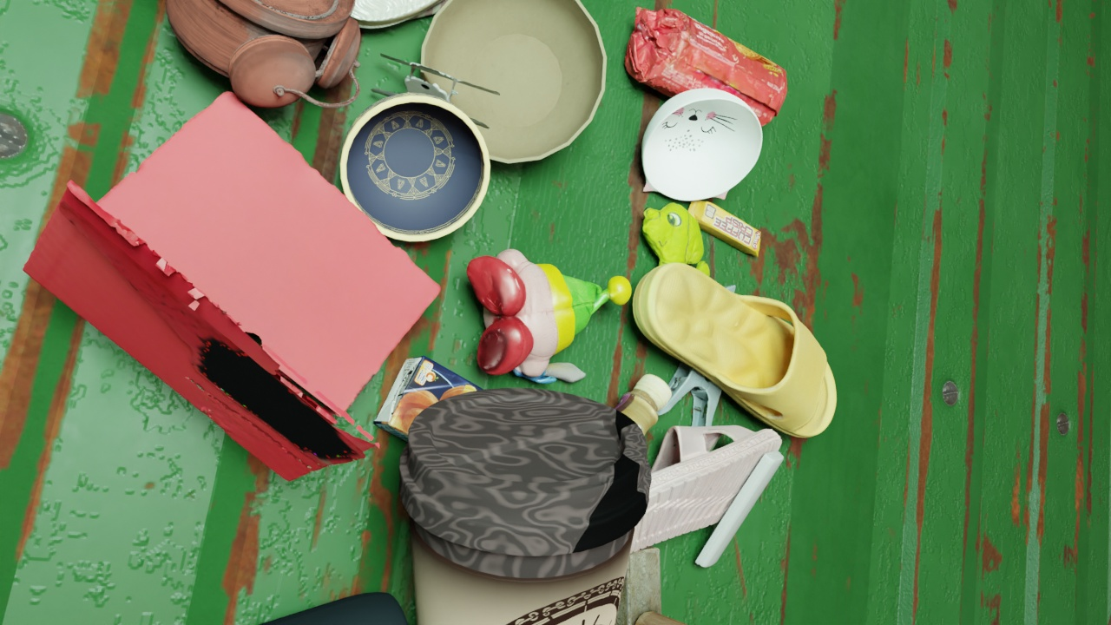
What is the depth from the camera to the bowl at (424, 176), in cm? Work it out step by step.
Edge pixels: (339, 167), (490, 167)
Actual size parallel to the image plane ≈ 11.9 cm
Size in the image = 490 - 339 = 151 px
Focal length ≈ 800 px
Distance = focal length * actual size / size in the image = 800 * 11.9 / 151 = 63.0 cm
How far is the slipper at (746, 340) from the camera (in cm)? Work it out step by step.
Edge pixels: (644, 274), (835, 410)
Actual size parallel to the image plane ≈ 22.1 cm
Size in the image = sqrt((835 - 644)^2 + (410 - 274)^2) = 234 px
Distance = focal length * actual size / size in the image = 800 * 22.1 / 234 = 75.6 cm
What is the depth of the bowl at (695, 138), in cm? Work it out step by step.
Edge pixels: (641, 145), (762, 145)
Actual size parallel to the image plane ≈ 11.6 cm
Size in the image = 762 - 641 = 121 px
Distance = focal length * actual size / size in the image = 800 * 11.6 / 121 = 76.7 cm
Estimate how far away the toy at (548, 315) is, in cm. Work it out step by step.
Edge pixels: (471, 284), (631, 285)
Actual size parallel to the image plane ≈ 13.6 cm
Size in the image = sqrt((631 - 471)^2 + (285 - 284)^2) = 160 px
Distance = focal length * actual size / size in the image = 800 * 13.6 / 160 = 68.0 cm
